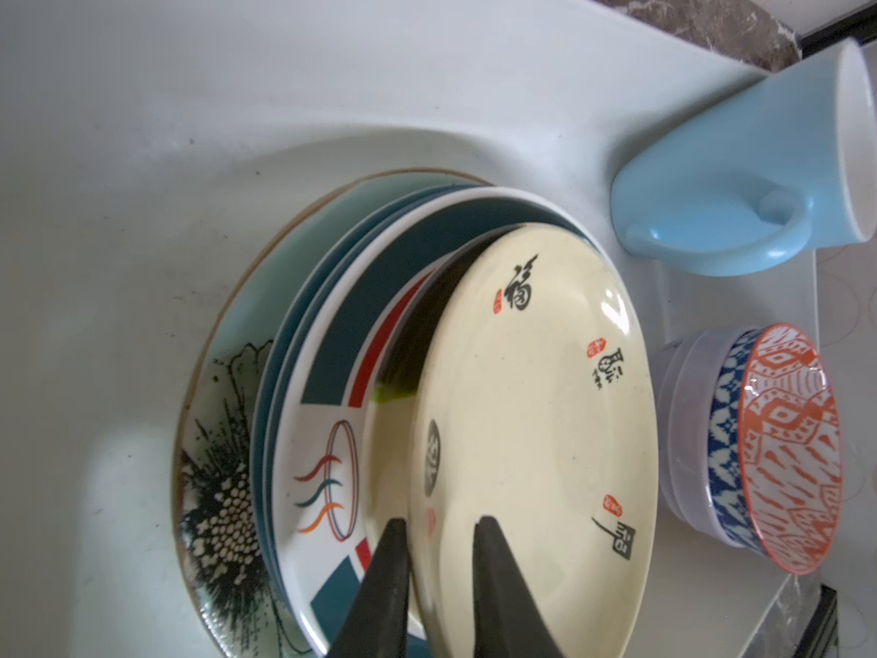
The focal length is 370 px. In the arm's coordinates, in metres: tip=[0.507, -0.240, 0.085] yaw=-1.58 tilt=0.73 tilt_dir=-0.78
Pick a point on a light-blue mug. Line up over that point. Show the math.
Light-blue mug: pixel (758, 183)
Going straight down, the gripper lands at: (386, 497)
Offset right in the image ≈ 0.158 m
Offset up in the image ≈ 0.113 m
Image right, in the arm's axes = (cos(yaw), sin(yaw)) = (cos(-1.58), sin(-1.58)) = (-0.009, -1.000)
Image up, in the arm's axes = (-sin(yaw), cos(yaw)) = (1.000, -0.009)
Move = offset right · image right + offset up · image up = 0.158 · (-0.009, -1.000) + 0.113 · (1.000, -0.009) = (0.112, -0.159) m
New position = tip + move = (0.507, -0.240) + (0.112, -0.159) = (0.619, -0.399) m
Distance to move = √(0.112² + (-0.159)²) = 0.194 m
Lined up to begin with (within 0.02 m)? 0.194 ≥ 0.02, so no
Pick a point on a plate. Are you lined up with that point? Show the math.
Plate: pixel (535, 426)
Going straight down, the gripper lands at: (386, 497)
Offset right in the image ≈ 0.064 m
Offset up in the image ≈ 0.016 m
Image right, in the arm's axes = (cos(yaw), sin(yaw)) = (cos(-1.58), sin(-1.58)) = (-0.009, -1.000)
Image up, in the arm's axes = (-sin(yaw), cos(yaw)) = (1.000, -0.009)
Move = offset right · image right + offset up · image up = 0.064 · (-0.009, -1.000) + 0.016 · (1.000, -0.009) = (0.015, -0.064) m
New position = tip + move = (0.507, -0.240) + (0.015, -0.064) = (0.522, -0.304) m
Distance to move = √(0.015² + (-0.064)²) = 0.066 m
Lined up (within 0.02 m)? 0.066 ≥ 0.02, so no
